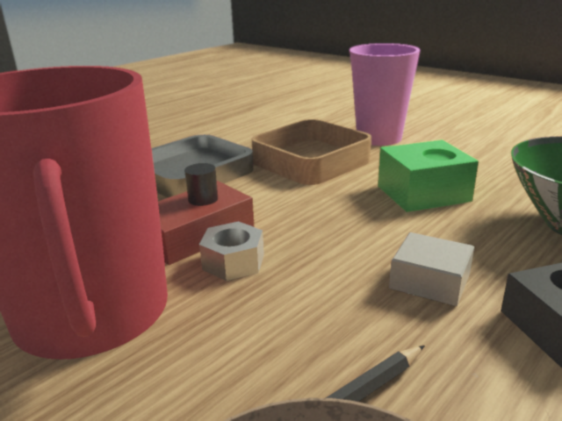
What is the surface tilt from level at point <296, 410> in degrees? 86
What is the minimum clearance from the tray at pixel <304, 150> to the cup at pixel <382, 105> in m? 0.028
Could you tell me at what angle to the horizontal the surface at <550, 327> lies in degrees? 90
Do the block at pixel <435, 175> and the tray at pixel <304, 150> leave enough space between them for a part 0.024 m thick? yep
